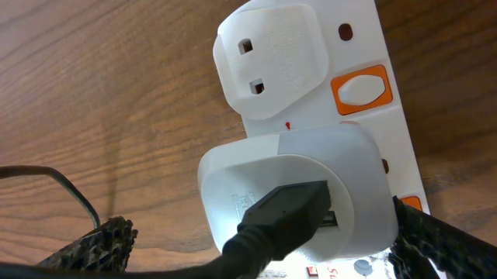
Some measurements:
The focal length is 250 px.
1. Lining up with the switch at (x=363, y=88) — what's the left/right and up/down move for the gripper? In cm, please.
4.6 cm right and 4.8 cm up in the gripper frame.
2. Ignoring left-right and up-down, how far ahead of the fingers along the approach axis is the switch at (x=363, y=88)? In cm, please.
Approx. 2.7 cm.
